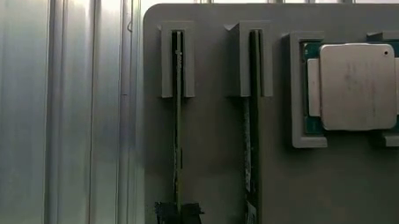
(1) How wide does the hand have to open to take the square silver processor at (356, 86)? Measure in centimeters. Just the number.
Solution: 3.8
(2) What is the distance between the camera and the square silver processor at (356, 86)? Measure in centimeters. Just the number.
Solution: 17.0
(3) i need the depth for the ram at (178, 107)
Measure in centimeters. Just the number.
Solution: 16.2
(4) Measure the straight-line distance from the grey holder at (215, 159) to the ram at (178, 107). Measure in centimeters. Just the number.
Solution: 3.9
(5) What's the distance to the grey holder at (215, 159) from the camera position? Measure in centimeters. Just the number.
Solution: 18.0
